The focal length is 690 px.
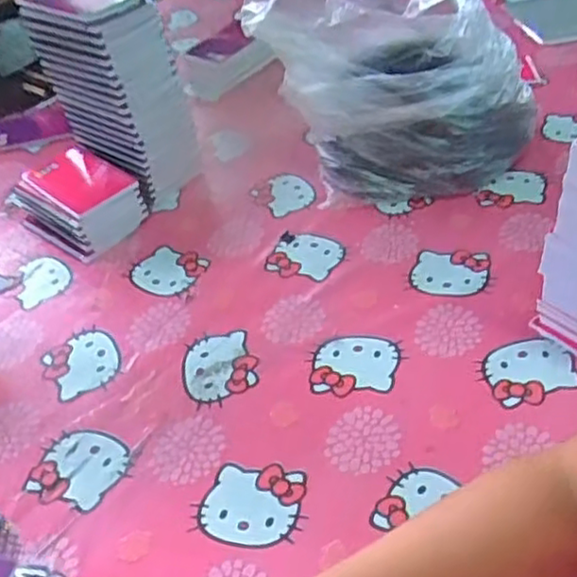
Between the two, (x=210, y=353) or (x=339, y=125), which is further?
(x=339, y=125)

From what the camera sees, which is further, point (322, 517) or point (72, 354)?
point (72, 354)

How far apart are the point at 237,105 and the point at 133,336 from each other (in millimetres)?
558

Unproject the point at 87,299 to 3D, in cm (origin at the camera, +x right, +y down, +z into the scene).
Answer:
(-21.8, 1.3, 75.8)

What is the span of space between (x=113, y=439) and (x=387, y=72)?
46.8 cm

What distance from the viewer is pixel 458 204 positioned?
0.79 metres

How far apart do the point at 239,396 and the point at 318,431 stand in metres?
0.09

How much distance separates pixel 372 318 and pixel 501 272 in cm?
14.6

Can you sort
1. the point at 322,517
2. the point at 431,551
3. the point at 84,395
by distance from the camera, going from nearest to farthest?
the point at 431,551 < the point at 322,517 < the point at 84,395

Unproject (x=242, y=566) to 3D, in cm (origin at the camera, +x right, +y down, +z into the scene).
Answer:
(-3.5, 21.0, 51.6)

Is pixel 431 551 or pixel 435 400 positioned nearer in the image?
pixel 431 551

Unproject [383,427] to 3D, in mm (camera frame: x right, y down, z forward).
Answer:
(83, 120, 588)

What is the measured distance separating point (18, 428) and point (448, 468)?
0.39 m

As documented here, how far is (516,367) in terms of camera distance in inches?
24.18

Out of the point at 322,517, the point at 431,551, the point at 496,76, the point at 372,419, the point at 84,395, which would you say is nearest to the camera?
the point at 431,551

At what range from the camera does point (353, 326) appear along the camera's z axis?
67.8 cm

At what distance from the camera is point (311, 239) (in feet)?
2.55

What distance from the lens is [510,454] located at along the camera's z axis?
1.817 ft

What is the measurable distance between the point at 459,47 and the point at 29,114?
2.241 ft

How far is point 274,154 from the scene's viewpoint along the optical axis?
0.95 meters

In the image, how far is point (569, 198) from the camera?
526 millimetres

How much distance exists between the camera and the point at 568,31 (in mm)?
1066

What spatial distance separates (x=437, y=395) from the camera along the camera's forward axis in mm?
602
